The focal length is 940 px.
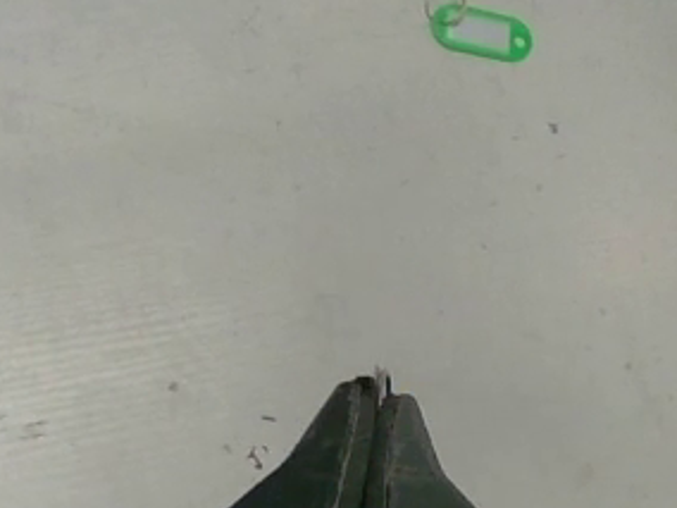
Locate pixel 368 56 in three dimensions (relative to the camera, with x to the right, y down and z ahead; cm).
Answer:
(1.4, -8.7, 41.8)

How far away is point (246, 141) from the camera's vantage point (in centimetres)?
39.7

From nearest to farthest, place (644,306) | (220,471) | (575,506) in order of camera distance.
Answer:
1. (220,471)
2. (575,506)
3. (644,306)

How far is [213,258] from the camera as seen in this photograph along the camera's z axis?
1.254 ft

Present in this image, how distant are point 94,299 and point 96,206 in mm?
37

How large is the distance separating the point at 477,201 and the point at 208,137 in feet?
0.388

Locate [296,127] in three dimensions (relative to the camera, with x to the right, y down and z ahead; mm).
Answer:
(-17, -53, 403)

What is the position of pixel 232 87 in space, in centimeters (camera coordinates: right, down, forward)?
(-4.4, -7.0, 40.2)

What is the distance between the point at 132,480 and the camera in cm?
35.5

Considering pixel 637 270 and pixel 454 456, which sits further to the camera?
pixel 637 270

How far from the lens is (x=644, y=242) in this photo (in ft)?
1.387

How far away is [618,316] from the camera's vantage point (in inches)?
16.18

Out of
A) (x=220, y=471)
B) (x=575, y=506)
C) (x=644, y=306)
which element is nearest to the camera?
(x=220, y=471)

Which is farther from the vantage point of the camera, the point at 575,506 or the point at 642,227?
the point at 642,227

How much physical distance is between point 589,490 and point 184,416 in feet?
0.565

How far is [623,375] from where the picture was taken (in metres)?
0.404

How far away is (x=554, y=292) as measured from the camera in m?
0.408

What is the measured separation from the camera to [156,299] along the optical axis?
1.226 ft

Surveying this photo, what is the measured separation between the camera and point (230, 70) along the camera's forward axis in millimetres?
404

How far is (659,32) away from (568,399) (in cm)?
18.9

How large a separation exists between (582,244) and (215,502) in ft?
0.637

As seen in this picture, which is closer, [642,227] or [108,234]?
[108,234]

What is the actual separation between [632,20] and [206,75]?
20.8 cm
